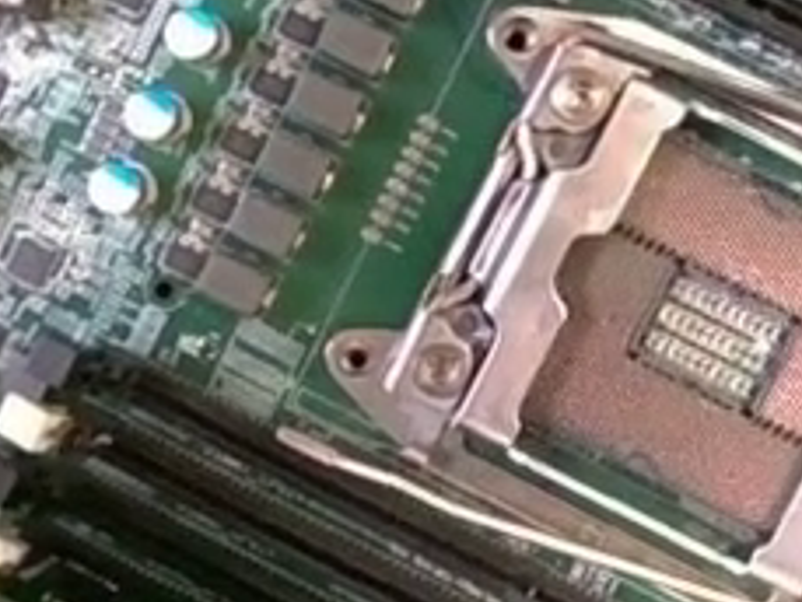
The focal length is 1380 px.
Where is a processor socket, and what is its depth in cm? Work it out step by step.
Location: (719, 337)
Opposite edges: (608, 556), (779, 93)
Apparent size = √((779 - 608)² + (556 - 93)²) = 494 px
Real size ≈ 7.4 cm
Distance from the camera = focal length × real size / apparent size = 1380 × 7.4 / 494 = 20.7 cm
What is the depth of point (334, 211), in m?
0.216
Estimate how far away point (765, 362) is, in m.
0.208
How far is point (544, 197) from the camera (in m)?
0.204
